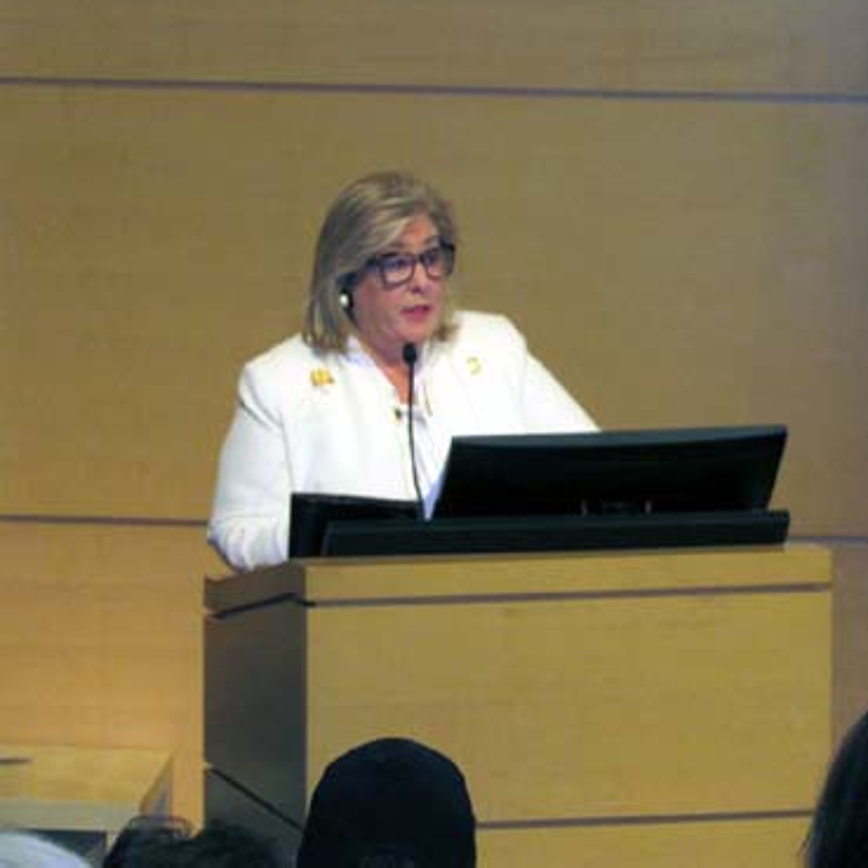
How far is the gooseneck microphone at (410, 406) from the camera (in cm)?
673.5
